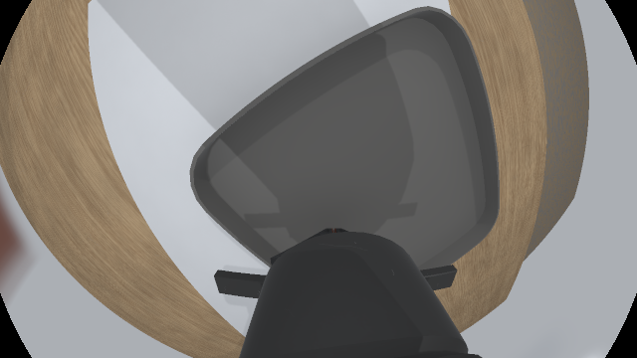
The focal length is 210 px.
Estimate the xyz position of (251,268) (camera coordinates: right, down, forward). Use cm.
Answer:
(-5.6, 7.5, 15.9)

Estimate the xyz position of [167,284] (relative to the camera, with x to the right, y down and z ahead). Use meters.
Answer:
(-0.165, 0.116, 0.168)

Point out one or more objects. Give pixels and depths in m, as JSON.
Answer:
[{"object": "tray", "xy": [363, 147], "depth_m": 0.121}]

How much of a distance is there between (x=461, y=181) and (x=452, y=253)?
0.078 metres

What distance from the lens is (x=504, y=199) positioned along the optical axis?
174mm

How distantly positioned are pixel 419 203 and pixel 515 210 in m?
0.188

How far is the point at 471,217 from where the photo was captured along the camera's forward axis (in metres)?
0.166

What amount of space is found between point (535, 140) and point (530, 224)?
0.592 feet

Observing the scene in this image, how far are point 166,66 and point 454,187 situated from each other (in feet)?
0.714

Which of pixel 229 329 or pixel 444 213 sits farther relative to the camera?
pixel 229 329

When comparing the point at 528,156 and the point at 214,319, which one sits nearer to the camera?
the point at 528,156

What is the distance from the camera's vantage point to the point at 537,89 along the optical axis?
0.390 feet

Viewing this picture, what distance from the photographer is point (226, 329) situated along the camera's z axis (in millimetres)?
218

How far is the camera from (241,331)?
0.217 meters

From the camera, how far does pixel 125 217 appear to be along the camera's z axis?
0.417 ft

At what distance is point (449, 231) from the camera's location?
16.8 cm

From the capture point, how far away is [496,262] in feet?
0.791

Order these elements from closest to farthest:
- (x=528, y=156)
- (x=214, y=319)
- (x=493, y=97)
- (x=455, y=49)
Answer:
1. (x=455, y=49)
2. (x=493, y=97)
3. (x=528, y=156)
4. (x=214, y=319)
